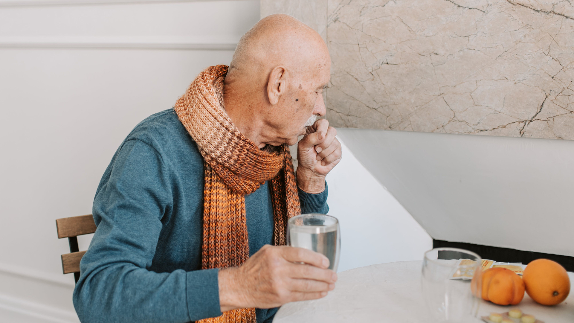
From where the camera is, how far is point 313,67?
1211 millimetres

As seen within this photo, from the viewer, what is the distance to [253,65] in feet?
3.96

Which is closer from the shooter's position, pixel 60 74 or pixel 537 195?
pixel 537 195

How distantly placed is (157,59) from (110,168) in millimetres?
897

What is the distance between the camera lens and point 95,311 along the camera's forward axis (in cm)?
91

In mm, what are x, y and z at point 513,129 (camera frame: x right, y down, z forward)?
(705, -99, 1403)

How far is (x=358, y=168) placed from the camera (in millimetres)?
1829

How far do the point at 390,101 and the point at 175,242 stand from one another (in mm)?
849

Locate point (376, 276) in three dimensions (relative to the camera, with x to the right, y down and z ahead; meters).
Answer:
(0.22, 0.29, 1.12)

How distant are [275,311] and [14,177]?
1831mm

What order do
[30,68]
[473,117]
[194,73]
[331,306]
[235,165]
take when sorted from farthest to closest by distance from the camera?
[30,68]
[194,73]
[473,117]
[235,165]
[331,306]

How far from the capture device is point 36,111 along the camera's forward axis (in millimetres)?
2305

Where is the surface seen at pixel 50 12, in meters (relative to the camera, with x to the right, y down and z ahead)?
(-1.12, -0.71, 2.14)

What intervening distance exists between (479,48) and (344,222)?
855 millimetres

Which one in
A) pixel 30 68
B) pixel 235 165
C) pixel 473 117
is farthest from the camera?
pixel 30 68

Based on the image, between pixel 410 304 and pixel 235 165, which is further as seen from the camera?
pixel 235 165

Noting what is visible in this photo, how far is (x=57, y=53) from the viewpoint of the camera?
218 centimetres

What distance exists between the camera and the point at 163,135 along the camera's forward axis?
1.17m

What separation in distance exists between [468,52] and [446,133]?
271mm

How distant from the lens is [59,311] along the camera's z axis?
8.18ft

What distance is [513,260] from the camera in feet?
6.15

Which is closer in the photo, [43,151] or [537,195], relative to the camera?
[537,195]

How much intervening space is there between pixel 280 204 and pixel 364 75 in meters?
0.53
